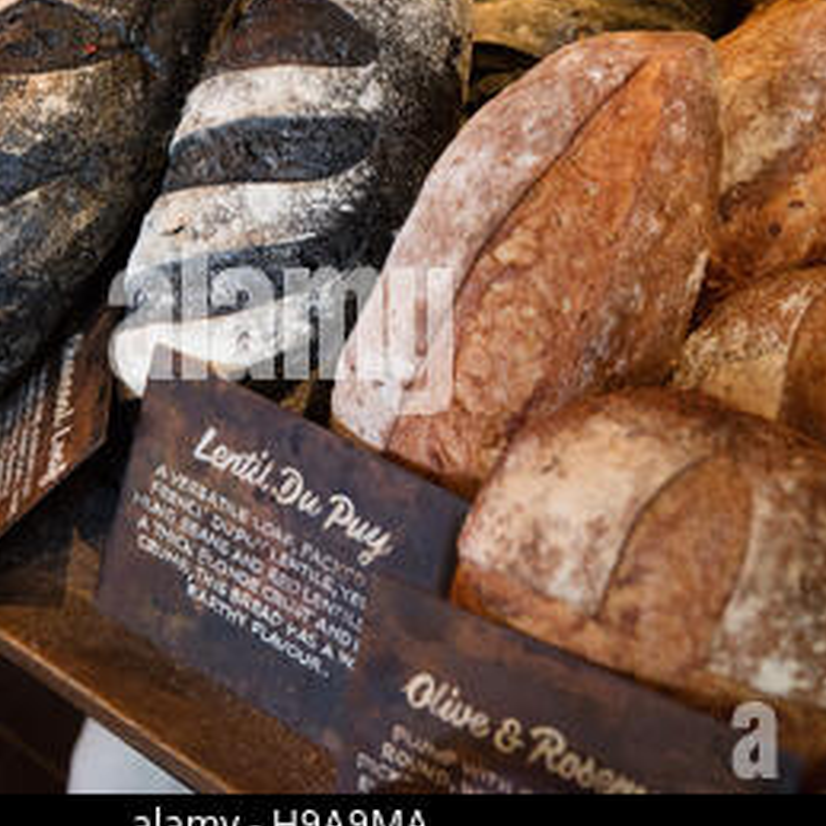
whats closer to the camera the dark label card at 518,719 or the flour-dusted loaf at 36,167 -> The dark label card
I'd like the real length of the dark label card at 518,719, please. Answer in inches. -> 6.8 inches
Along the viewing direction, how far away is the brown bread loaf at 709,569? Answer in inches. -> 23.2 inches
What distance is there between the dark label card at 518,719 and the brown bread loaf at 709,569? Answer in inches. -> 3.6 inches
